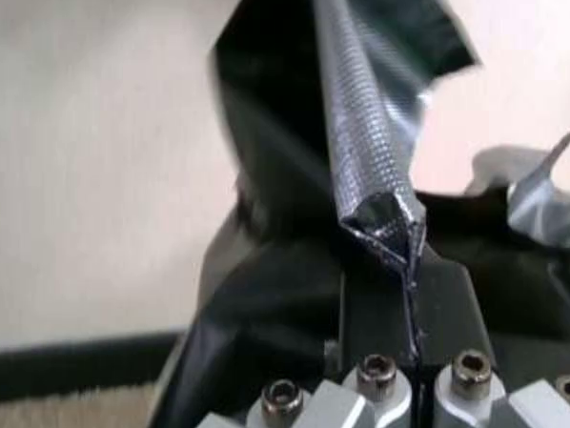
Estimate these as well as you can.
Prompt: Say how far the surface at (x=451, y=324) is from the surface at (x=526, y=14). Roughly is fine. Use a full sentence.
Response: The distance from the surface at (x=451, y=324) to the surface at (x=526, y=14) is 47 cm.

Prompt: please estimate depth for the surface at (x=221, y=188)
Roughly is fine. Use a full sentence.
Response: The surface at (x=221, y=188) is at a depth of 48 cm.

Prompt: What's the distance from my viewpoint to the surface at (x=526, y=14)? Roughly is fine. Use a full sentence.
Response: The z-distance from the camera to the surface at (x=526, y=14) is 48 cm.

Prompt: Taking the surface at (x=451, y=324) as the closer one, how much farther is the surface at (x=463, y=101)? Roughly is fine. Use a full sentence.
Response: The difference in camera distance, the surface at (x=463, y=101) minus the surface at (x=451, y=324), is 39 cm.

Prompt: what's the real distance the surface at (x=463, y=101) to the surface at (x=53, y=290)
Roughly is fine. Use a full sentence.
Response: In the real scene, the surface at (x=463, y=101) and the surface at (x=53, y=290) are separated by 45 cm, point to point.

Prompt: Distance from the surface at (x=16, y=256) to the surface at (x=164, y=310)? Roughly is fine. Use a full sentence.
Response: Measured point to point, the surface at (x=164, y=310) and the surface at (x=16, y=256) are 14 cm apart.

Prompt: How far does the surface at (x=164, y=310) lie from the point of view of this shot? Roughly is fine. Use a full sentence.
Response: The surface at (x=164, y=310) is at a depth of 52 cm.

